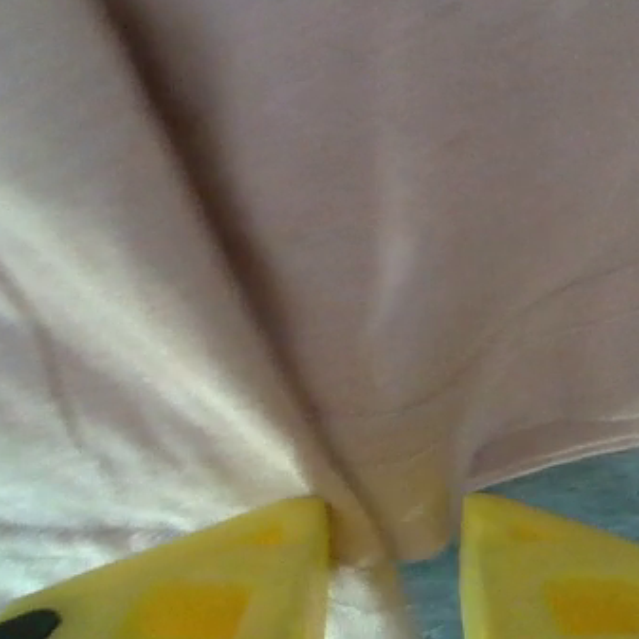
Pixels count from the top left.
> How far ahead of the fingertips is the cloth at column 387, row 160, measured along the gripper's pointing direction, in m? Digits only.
0.020
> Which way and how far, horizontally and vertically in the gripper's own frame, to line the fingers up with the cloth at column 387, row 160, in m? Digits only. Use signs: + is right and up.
-0.001, 0.042
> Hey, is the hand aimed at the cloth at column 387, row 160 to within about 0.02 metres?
no
